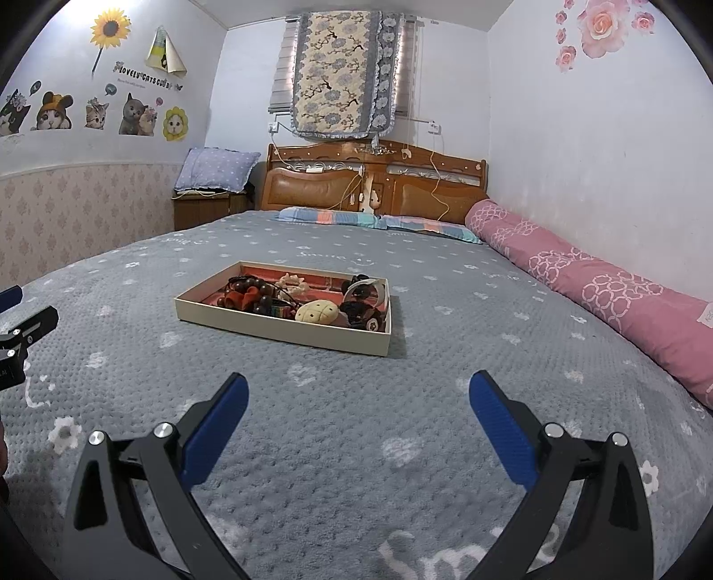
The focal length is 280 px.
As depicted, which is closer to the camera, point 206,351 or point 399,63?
point 206,351

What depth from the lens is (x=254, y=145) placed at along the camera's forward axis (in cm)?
202.3

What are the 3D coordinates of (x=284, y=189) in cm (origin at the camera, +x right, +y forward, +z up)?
(-56.9, 198.2, 80.2)

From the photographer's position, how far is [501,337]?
1.370ft

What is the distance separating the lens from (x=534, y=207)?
1268 mm

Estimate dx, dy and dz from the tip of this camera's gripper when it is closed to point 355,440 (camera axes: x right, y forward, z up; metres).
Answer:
(-0.004, 0.088, -0.093)

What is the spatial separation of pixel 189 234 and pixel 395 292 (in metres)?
0.936

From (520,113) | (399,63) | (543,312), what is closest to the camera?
(543,312)

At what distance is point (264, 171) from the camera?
6.726 feet

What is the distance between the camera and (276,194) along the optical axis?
1991 millimetres

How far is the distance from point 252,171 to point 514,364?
236.2 cm

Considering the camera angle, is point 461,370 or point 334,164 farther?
point 334,164

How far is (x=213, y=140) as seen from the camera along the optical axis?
2015mm

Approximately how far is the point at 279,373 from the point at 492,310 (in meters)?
0.449

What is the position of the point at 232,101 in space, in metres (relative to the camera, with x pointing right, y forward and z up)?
(-1.163, 1.893, 1.762)

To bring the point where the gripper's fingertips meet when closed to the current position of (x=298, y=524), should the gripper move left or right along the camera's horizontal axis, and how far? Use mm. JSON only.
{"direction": "left", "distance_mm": 40}

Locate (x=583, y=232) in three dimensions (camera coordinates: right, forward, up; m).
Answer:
(0.950, 0.851, 0.255)

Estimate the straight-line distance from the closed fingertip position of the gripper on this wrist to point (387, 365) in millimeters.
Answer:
217

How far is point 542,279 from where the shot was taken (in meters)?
0.860

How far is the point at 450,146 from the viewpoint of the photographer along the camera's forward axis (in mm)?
1916

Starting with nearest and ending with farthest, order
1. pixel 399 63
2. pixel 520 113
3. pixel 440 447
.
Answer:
1. pixel 440 447
2. pixel 520 113
3. pixel 399 63

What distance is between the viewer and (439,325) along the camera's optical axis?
0.448 m

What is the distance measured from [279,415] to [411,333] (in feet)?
0.817

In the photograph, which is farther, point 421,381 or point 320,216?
point 320,216

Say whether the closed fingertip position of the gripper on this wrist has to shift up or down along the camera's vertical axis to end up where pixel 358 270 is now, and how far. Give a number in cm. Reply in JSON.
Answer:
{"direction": "up", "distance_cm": 9.7}

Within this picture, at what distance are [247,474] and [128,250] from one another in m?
0.968

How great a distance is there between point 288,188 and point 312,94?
0.824 m
